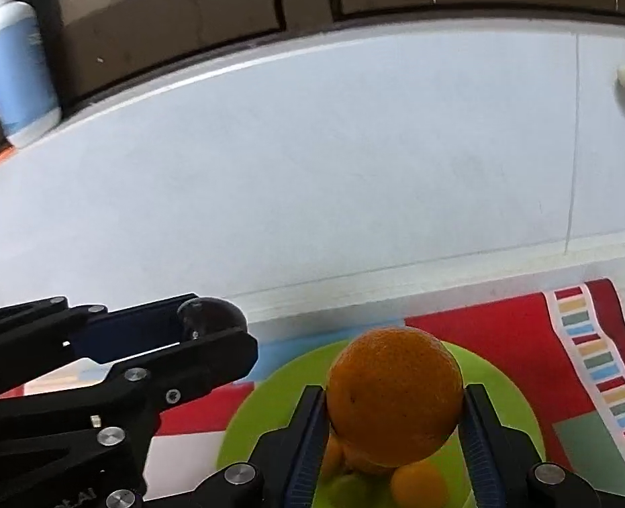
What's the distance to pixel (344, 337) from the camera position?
34 centimetres
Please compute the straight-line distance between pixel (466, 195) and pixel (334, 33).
16 centimetres
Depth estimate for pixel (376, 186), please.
30 centimetres
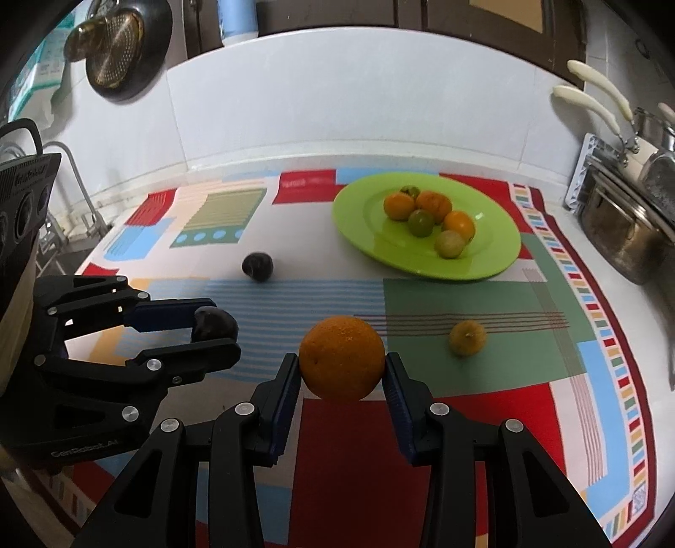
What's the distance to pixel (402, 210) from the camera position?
27 centimetres
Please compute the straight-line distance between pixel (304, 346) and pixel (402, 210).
21 centimetres
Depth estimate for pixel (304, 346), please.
11 centimetres
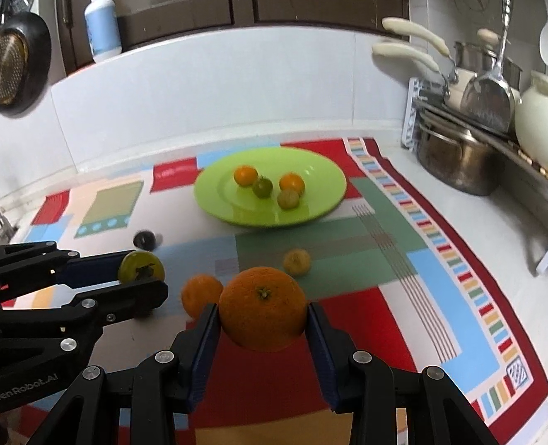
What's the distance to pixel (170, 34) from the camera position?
36 centimetres
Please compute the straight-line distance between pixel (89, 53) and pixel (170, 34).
18 centimetres
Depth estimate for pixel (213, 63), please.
37 centimetres
